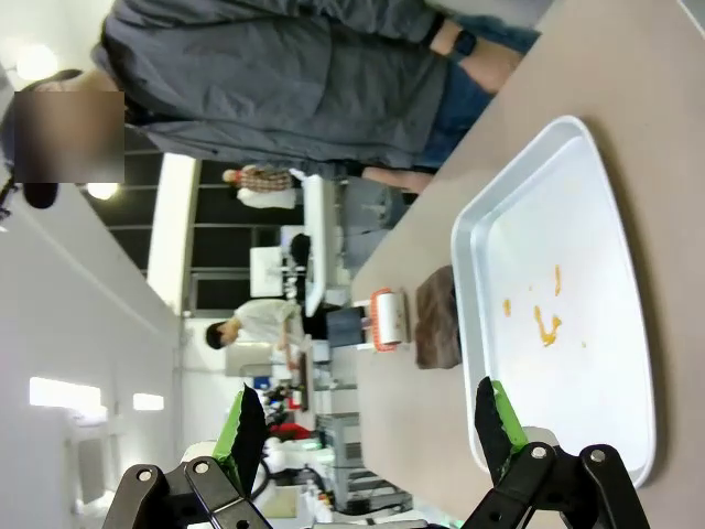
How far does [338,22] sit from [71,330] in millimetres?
2904

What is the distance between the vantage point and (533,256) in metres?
0.427

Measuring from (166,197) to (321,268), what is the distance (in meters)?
4.732

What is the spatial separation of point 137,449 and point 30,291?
7.442ft

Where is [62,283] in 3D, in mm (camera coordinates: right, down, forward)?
(-2071, 79, 2346)

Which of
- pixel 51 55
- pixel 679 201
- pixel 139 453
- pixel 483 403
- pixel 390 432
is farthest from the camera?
pixel 139 453

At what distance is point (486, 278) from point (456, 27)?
1.292 feet

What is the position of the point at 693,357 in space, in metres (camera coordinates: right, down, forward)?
(0.255, 0.063, 0.218)

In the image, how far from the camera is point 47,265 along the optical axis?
7.015ft

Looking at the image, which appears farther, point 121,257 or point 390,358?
point 121,257

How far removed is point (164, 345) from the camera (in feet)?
16.432

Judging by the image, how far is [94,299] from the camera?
289.4 cm

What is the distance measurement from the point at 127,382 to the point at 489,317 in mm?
3991

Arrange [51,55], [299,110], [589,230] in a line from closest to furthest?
1. [589,230]
2. [299,110]
3. [51,55]

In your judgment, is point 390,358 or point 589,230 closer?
point 589,230

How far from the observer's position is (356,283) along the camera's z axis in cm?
125.6

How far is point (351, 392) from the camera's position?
326.8cm

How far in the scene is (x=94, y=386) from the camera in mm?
2719

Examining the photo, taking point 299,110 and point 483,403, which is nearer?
point 483,403

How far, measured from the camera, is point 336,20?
545mm

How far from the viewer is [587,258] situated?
34.1 centimetres

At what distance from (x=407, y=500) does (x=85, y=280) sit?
2.882 meters

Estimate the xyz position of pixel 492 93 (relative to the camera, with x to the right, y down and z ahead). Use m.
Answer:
(0.244, -0.313, 0.626)
